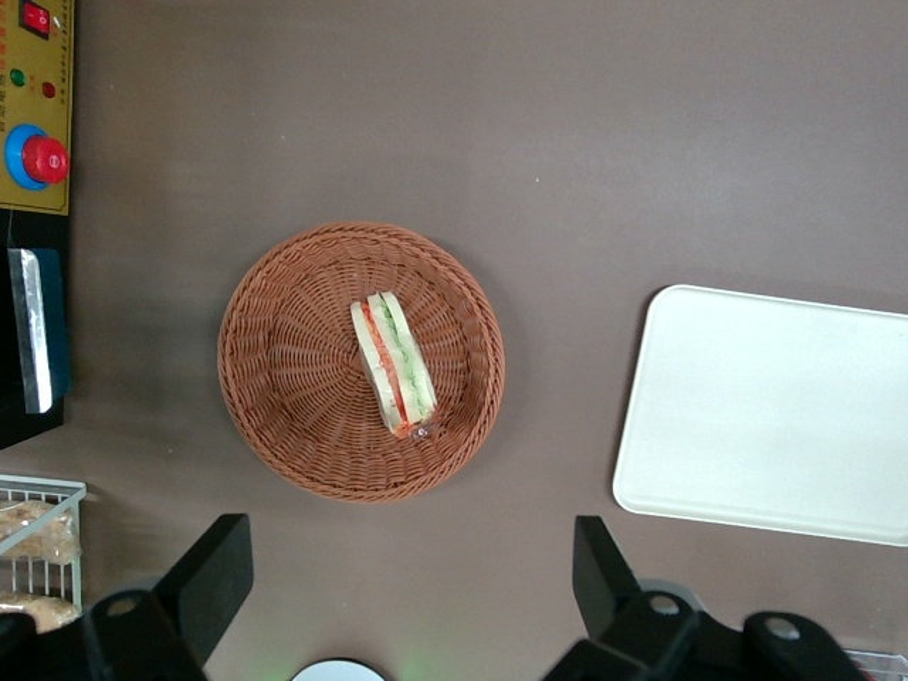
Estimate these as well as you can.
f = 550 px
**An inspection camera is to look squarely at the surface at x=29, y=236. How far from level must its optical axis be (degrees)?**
8

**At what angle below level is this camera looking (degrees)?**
79

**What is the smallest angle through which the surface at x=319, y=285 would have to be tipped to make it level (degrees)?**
2

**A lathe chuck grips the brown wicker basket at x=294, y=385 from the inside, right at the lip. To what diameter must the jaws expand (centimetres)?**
27.7

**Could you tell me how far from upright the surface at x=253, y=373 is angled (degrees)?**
38

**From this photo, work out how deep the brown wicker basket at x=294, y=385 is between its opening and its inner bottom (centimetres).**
4.2

